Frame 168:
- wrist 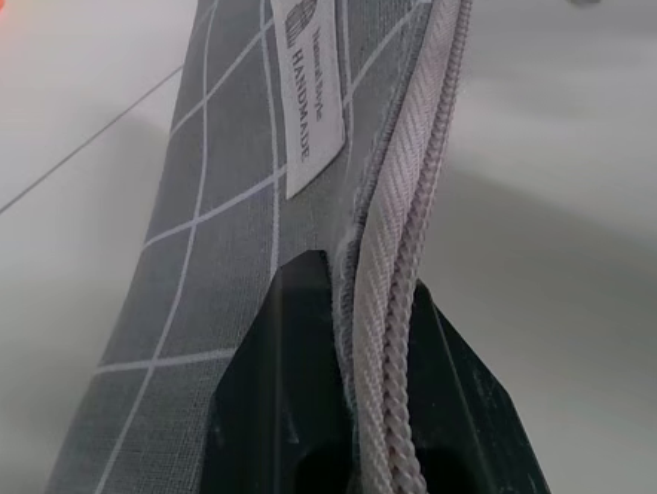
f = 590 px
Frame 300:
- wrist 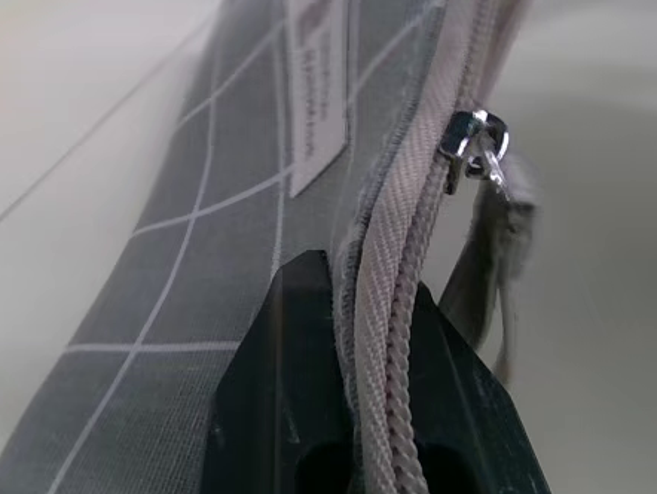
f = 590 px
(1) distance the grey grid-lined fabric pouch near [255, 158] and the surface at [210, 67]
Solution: Approx. 7.9 centimetres
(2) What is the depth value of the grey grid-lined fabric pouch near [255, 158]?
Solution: Approx. 14.6 centimetres
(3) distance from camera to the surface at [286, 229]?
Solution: Approx. 12.2 centimetres
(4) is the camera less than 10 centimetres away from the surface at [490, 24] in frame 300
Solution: Yes
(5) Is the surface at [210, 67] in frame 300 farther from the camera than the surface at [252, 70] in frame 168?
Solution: Yes
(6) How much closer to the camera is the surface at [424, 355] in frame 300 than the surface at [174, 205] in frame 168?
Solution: 10.0 centimetres
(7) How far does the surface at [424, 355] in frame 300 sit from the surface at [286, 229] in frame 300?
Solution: Approx. 6.1 centimetres
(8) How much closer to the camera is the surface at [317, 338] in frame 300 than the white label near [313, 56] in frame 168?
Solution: 5.8 centimetres
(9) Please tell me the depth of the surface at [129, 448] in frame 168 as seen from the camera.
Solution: Approx. 11.3 centimetres
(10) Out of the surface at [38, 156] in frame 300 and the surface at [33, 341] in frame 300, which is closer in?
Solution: The surface at [33, 341] in frame 300
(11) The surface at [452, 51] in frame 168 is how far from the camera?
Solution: Approx. 8.0 centimetres
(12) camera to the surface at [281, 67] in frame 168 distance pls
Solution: Approx. 13.6 centimetres
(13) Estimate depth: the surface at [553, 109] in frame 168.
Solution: Approx. 21.5 centimetres
